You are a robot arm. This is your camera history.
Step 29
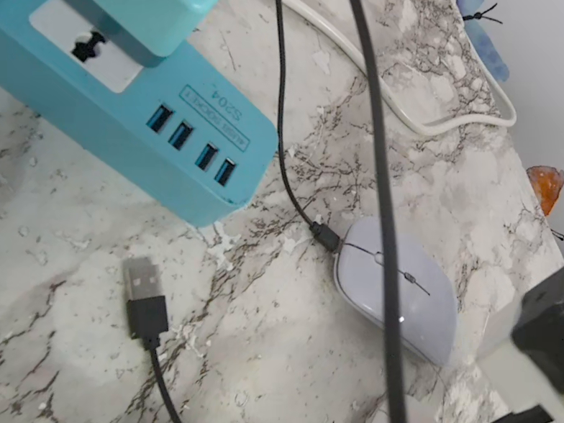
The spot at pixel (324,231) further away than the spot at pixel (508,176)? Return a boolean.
False
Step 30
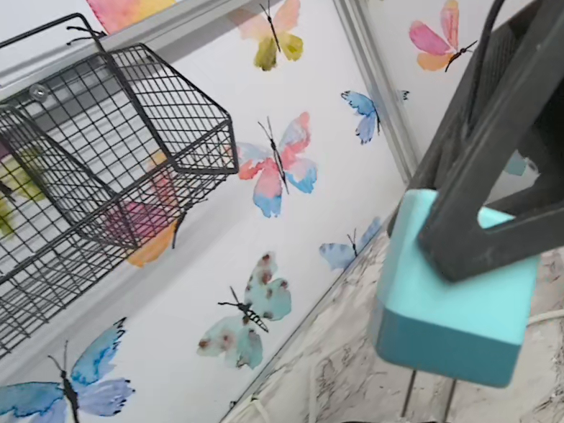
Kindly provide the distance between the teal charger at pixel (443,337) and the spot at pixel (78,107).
Around 47.9 centimetres
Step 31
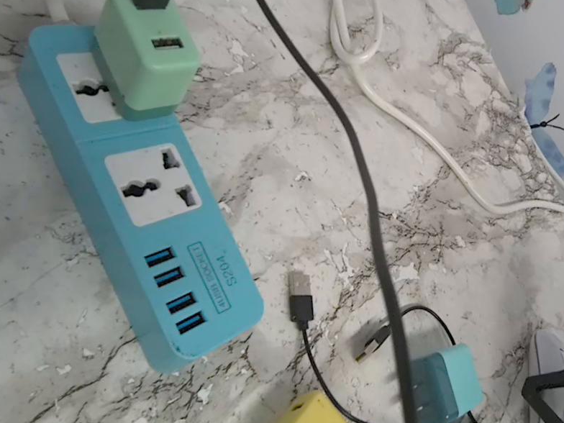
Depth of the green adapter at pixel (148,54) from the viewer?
Around 22.4 centimetres
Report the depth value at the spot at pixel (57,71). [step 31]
Around 25.1 centimetres
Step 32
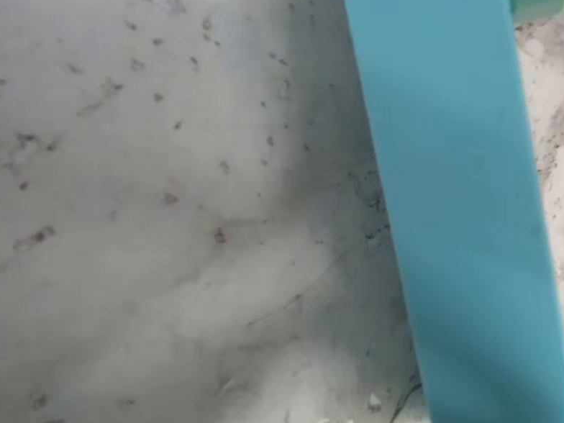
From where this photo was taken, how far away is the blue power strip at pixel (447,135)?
Around 8.8 centimetres
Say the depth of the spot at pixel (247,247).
Around 11.3 centimetres
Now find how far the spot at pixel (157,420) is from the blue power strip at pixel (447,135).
Around 7.6 centimetres
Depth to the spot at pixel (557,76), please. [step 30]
Around 10.0 centimetres
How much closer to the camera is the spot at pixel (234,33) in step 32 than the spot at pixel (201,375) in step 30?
52.7 centimetres
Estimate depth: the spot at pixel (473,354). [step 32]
Around 9.4 centimetres
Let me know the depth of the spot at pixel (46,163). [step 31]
Around 26.7 centimetres
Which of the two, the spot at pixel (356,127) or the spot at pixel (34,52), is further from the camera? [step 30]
The spot at pixel (356,127)
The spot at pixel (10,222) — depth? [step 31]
Around 25.1 centimetres
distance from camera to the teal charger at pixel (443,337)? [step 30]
Around 10.5 centimetres
